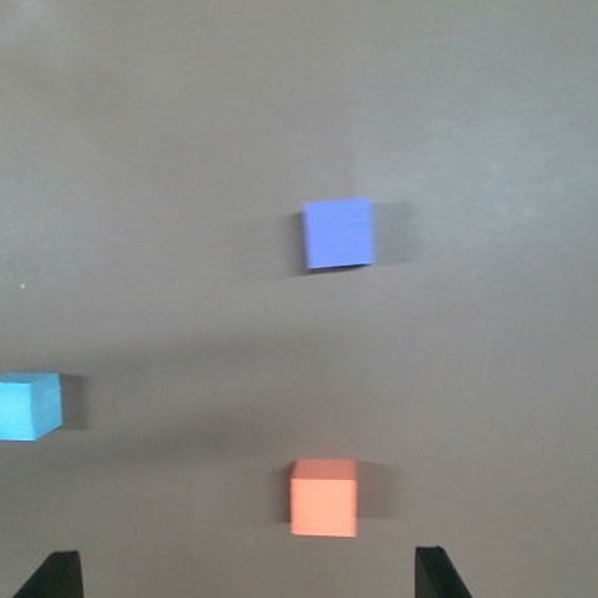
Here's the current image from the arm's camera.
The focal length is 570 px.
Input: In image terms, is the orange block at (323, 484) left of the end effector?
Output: no
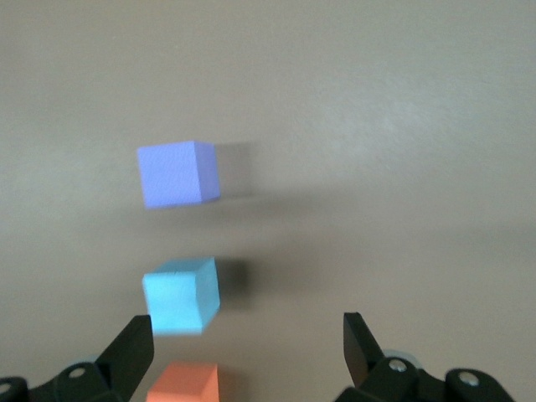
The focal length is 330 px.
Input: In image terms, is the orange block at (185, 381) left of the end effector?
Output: yes
